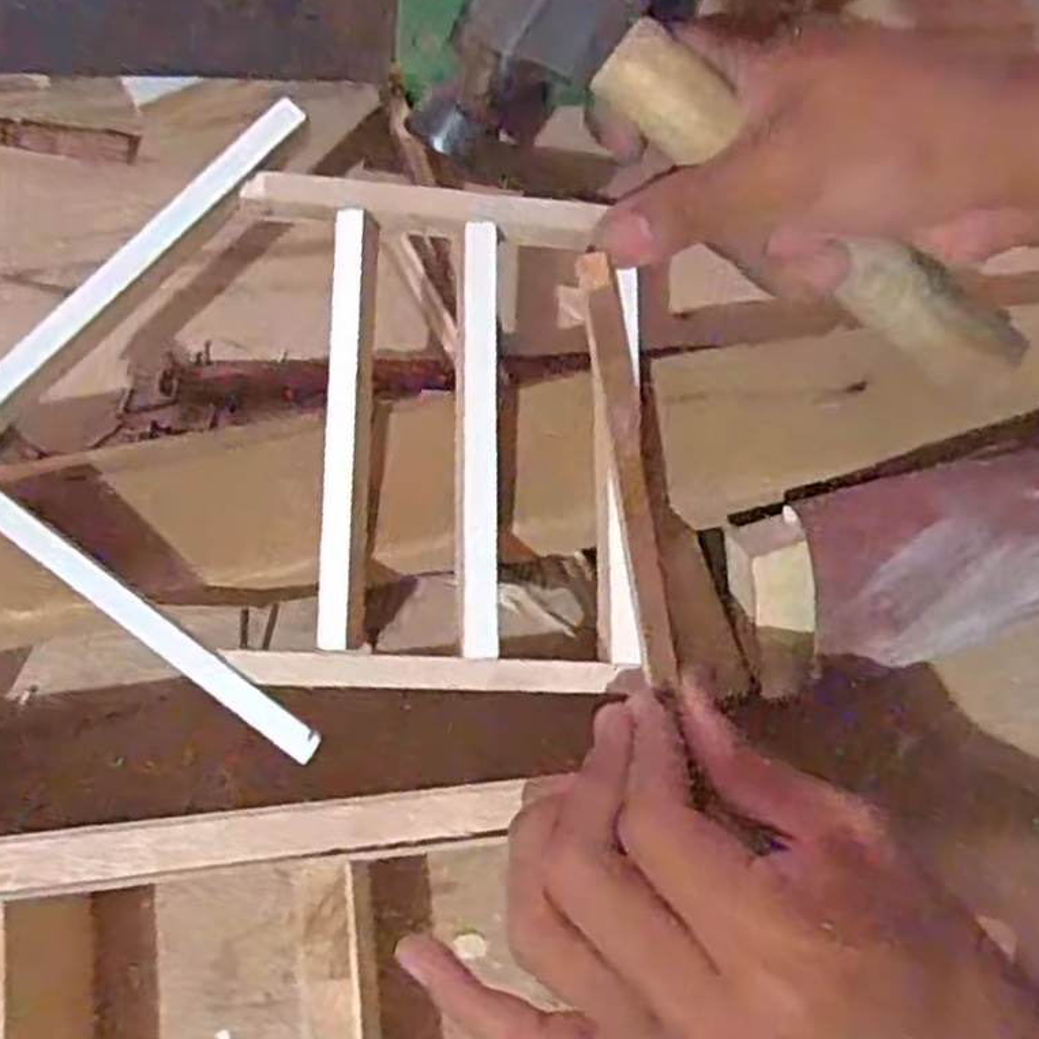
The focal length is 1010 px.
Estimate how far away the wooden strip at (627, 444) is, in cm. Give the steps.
Edge pixels: (597, 254), (660, 686)
True span ≈ 13.1 cm
Apparent span = sqrt((660 - 597)^2 + (686 - 254)^2) = 437 px
Depth = focal length * true span / apparent span = 1010 * 13.1 / 437 = 30.3 cm
